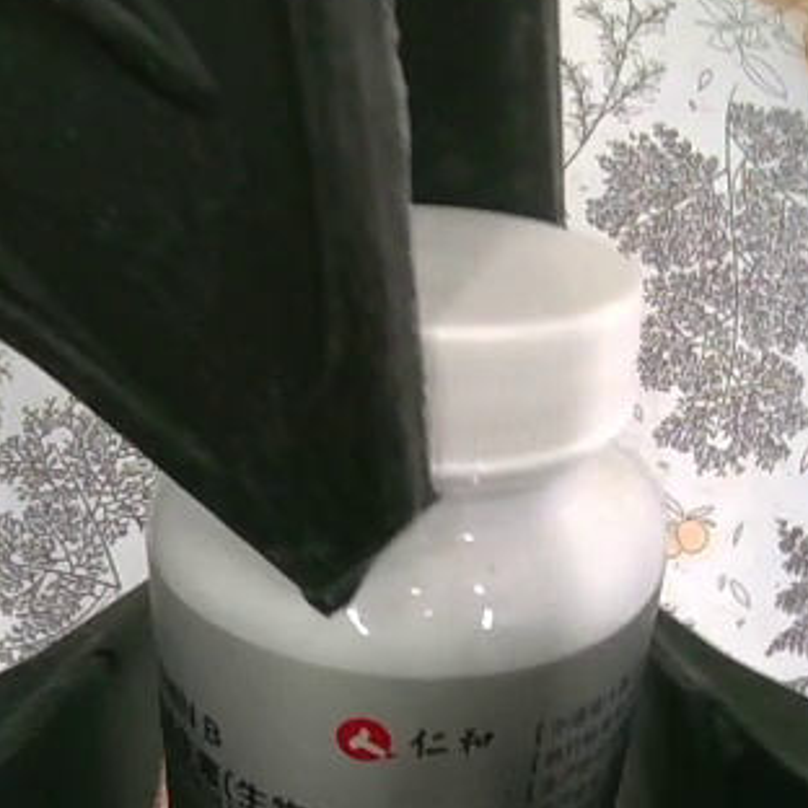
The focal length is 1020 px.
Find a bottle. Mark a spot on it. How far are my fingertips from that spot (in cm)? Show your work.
Where the fingertips would meet: pixel (382, 600), depth: about 14.9 cm
Bottle: pixel (394, 770), depth: about 8.3 cm
Ahead = object depth - fingertip depth = 8.3 - 14.9 = -6.6 cm
Right of the fingertips: about 0.2 cm
Down from the fingertips: about 0.5 cm
Total distance = sqrt(ahead^2 + right^2 + down^2) = sqrt((-6.6)^2 + 0.2^2 + 0.5^2) = 6.6 cm
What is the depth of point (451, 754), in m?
0.083
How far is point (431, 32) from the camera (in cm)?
10.1
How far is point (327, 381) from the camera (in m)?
0.067
